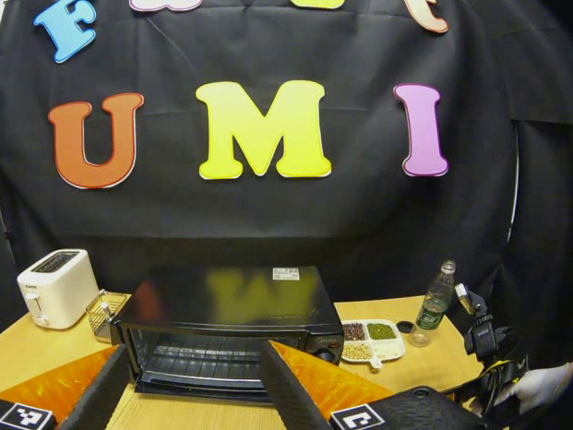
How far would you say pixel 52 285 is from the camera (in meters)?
0.444

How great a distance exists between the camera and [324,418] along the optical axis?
7.5cm

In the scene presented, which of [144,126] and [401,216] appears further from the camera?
[401,216]

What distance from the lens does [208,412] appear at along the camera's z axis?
1.177 ft

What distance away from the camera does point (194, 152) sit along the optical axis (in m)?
0.705

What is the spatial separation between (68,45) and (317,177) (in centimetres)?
87.0

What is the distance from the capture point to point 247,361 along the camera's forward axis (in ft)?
1.466

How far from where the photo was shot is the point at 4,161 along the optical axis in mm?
594

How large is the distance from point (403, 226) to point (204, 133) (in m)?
0.608

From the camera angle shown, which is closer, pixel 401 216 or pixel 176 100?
pixel 176 100

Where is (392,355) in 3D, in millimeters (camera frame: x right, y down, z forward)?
(231, 300, 495)

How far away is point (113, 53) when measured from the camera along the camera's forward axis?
1.983 feet

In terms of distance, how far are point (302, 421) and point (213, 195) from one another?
2.252ft

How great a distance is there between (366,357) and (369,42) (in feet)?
2.830

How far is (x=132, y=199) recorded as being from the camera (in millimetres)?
696

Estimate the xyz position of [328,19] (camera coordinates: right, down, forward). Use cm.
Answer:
(17.6, -62.5, 67.1)

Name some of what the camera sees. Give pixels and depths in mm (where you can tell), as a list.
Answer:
- white toaster (57,288): 457 mm
- wire basket (103,311)
- black electric oven (227,316): 368 mm
